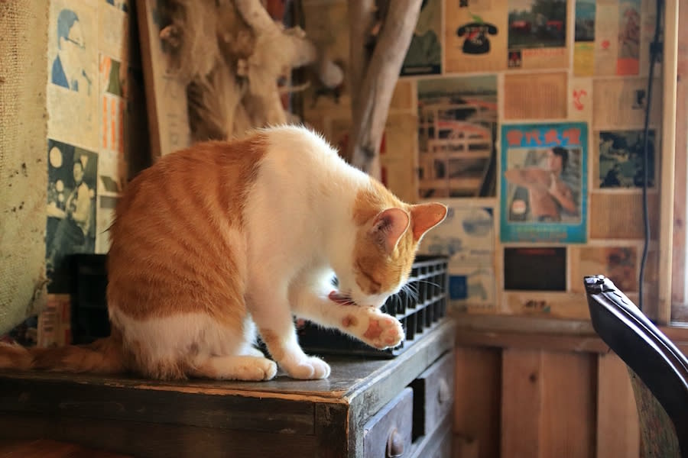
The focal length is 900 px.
Weighing the poster of woman located at <543, 182> against the vintage poster located at <69, 208> for camera distance, the nearer is the vintage poster.
The range from the camera to point <56, 183> is 5.3 ft.
The z-distance from the camera to point <82, 66> is 5.4 ft.
The camera is separated from point <570, 49> by 6.5 ft.
